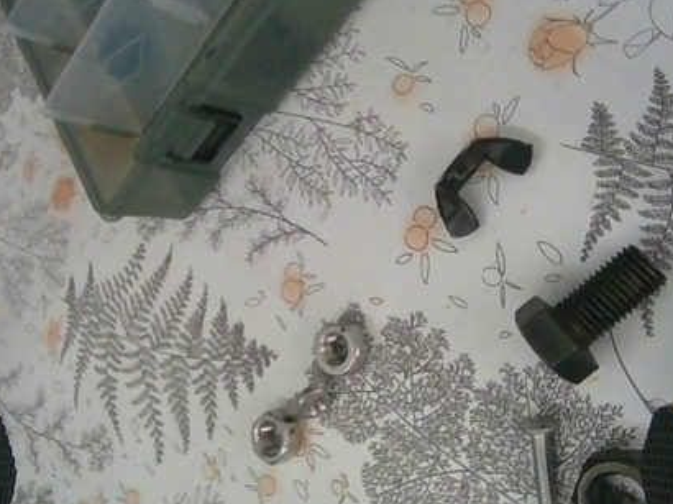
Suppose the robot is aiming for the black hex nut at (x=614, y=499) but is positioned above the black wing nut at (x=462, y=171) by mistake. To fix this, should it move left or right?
right
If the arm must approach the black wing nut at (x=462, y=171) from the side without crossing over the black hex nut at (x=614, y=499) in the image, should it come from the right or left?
left
